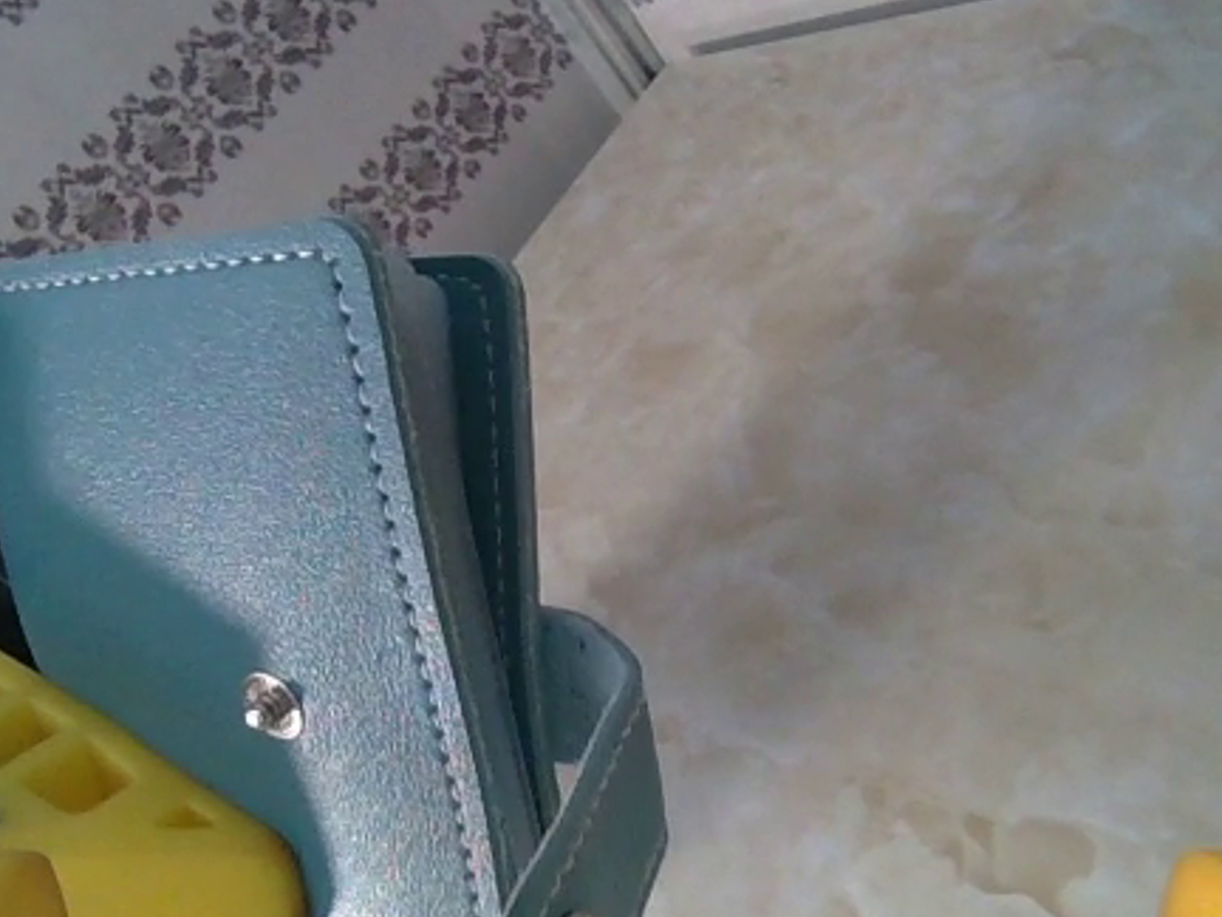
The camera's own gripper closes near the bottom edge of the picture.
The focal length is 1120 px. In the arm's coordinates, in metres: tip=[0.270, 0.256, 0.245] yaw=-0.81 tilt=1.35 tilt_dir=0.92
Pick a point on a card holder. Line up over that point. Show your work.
Card holder: pixel (258, 437)
Where the gripper would land: below the image
Gap right in the image: about -0.019 m
Gap up in the image: about 0.043 m
Image right, in the arm's axes = (cos(yaw), sin(yaw)) = (cos(-0.81), sin(-0.81)) = (0.689, -0.724)
Image up, in the arm's axes = (-sin(yaw), cos(yaw)) = (0.724, 0.689)
Move = gap right * image right + gap up * image up = -0.019 * (0.689, -0.724) + 0.043 * (0.724, 0.689) = (0.018, 0.043) m
Target = tip + move = (0.270, 0.256) + (0.018, 0.043) = (0.288, 0.299) m
Length of the move = sqrt(0.018^2 + 0.043^2) = 0.047 m
Already lined up (within 0.02 m)? 0.047 >= 0.02, so no
